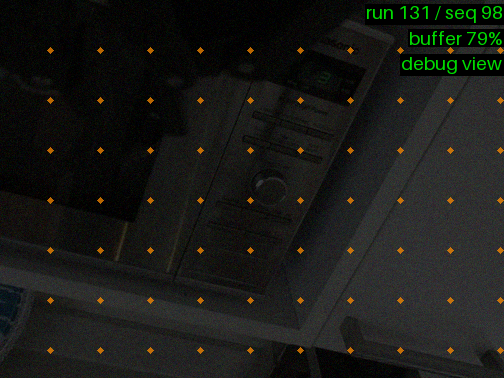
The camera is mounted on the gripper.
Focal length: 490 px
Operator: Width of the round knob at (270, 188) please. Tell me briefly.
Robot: 2.9 cm
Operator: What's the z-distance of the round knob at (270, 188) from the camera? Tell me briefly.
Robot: About 38.9 cm.
